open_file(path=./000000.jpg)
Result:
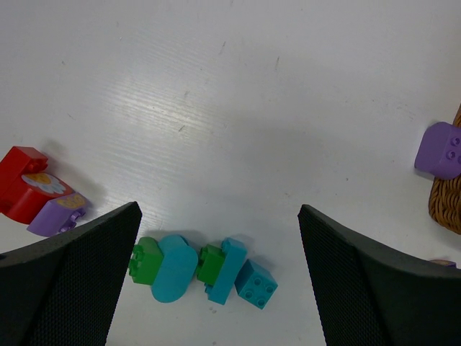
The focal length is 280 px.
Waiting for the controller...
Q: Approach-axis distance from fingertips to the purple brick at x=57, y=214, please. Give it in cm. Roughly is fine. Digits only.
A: 5
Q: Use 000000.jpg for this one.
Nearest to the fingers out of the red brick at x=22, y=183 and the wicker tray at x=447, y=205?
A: red brick
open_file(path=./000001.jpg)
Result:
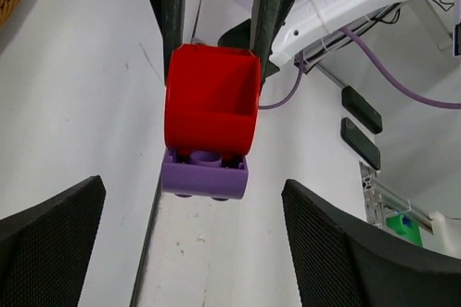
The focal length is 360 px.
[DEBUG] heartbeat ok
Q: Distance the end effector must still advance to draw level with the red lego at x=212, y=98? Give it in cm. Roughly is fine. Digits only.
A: 1
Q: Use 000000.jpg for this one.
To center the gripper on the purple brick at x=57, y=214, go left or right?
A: left
